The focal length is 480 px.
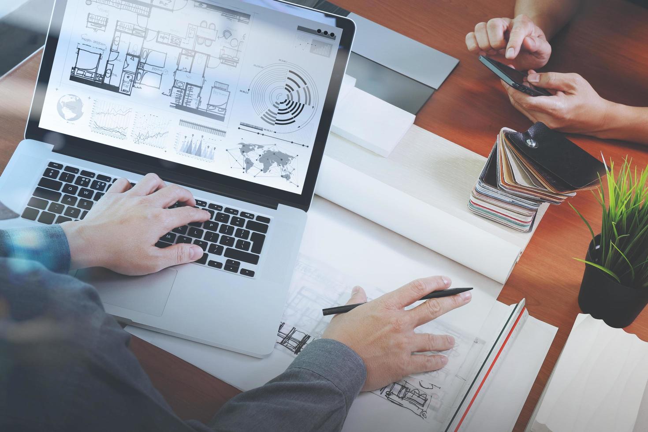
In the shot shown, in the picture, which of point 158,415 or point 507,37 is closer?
point 158,415

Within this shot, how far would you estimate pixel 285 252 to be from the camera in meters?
0.78

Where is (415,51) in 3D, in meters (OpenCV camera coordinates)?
(0.21, -0.37, 1.09)

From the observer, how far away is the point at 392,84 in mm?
1009

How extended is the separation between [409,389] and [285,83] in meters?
0.51

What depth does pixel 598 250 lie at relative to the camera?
741mm

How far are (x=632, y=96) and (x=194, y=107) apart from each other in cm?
99

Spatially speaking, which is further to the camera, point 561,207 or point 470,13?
point 470,13

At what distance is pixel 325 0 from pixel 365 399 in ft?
3.00

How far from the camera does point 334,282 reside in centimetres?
79

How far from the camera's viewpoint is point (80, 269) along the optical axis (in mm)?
718

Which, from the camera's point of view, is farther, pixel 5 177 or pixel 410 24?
pixel 410 24

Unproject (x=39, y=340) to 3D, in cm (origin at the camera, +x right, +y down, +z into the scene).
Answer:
(-25, 11, 42)

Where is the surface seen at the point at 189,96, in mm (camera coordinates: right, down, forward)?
(-225, -199, 807)

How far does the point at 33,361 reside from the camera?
420mm

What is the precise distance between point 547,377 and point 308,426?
1.20 ft

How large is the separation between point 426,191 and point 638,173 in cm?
49

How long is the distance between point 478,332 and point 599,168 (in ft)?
1.04

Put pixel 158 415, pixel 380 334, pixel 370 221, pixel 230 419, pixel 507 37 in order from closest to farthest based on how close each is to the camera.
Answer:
pixel 158 415 < pixel 230 419 < pixel 380 334 < pixel 370 221 < pixel 507 37

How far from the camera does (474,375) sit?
658 millimetres

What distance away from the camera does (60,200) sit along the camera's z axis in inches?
30.8

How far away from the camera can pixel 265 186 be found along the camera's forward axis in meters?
0.82

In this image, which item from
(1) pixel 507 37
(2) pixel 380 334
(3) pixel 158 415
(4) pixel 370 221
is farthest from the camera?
(1) pixel 507 37
